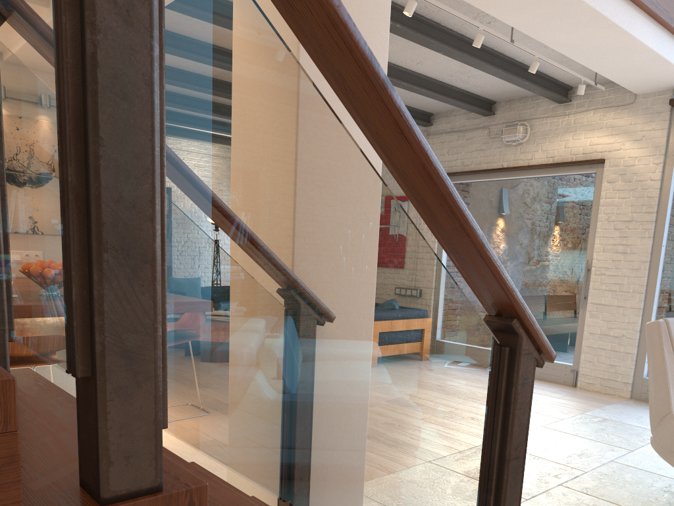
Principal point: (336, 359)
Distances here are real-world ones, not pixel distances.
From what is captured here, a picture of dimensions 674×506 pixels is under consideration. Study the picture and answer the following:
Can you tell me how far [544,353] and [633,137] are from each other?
16.4 feet

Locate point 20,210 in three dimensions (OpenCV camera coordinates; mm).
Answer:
(-376, -178, 682)

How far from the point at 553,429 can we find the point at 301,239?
402cm

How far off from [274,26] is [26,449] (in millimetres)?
1788

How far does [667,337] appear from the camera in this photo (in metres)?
3.24

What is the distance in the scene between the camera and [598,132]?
5.65 meters

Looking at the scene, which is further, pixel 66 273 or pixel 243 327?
pixel 243 327

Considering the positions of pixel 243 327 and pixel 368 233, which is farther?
pixel 368 233

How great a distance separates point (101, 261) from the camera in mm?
717

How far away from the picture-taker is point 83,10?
0.67 meters

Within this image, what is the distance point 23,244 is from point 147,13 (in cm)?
32

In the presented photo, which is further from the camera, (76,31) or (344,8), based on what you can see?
(344,8)

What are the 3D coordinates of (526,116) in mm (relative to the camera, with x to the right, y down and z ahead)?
(2047, -2635, 6207)

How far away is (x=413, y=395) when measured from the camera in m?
1.23

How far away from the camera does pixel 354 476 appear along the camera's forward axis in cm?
115

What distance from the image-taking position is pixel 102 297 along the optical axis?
725 millimetres

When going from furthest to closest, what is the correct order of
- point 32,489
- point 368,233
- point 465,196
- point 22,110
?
point 465,196
point 368,233
point 32,489
point 22,110

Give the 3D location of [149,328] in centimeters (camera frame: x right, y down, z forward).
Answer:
(-25, -4, 77)

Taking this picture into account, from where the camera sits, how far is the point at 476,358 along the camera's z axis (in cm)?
136

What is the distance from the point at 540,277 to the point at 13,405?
6.34 metres

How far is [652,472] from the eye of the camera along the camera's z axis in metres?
3.65

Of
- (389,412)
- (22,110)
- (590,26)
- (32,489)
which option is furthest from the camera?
(590,26)

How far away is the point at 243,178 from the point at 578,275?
584 cm
